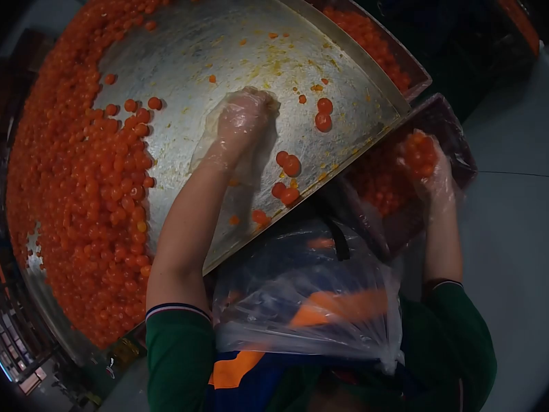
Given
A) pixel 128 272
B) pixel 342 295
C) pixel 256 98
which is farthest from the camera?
pixel 128 272

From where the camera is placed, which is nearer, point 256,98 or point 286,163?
point 256,98

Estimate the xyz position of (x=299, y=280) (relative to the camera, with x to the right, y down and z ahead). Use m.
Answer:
(0.029, 0.087, 0.234)

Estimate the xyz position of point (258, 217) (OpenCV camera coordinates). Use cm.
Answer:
(-2.8, 2.0, 38.1)

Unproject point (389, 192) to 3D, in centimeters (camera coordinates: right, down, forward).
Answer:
(39.5, -4.6, 64.7)

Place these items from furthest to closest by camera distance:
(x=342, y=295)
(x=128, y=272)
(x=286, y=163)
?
(x=128, y=272)
(x=286, y=163)
(x=342, y=295)

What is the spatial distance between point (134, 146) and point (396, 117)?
0.54 m

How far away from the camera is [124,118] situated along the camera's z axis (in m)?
0.38

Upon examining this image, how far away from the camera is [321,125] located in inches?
13.54

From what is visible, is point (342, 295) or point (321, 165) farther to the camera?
point (321, 165)

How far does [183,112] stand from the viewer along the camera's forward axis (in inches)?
14.47

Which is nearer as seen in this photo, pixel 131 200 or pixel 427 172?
pixel 427 172

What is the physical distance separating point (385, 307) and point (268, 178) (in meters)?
0.28

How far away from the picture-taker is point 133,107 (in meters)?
0.36

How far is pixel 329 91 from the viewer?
13.51 inches

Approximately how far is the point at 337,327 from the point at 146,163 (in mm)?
435

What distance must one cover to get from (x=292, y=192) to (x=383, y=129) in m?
0.22

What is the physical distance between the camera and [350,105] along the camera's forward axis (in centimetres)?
34.3

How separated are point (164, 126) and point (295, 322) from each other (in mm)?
420

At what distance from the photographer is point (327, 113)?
1.096 feet

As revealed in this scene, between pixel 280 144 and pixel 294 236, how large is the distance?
17.8 cm

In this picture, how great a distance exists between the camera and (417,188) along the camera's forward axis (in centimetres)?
34.1

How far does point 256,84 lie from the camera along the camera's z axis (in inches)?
13.74
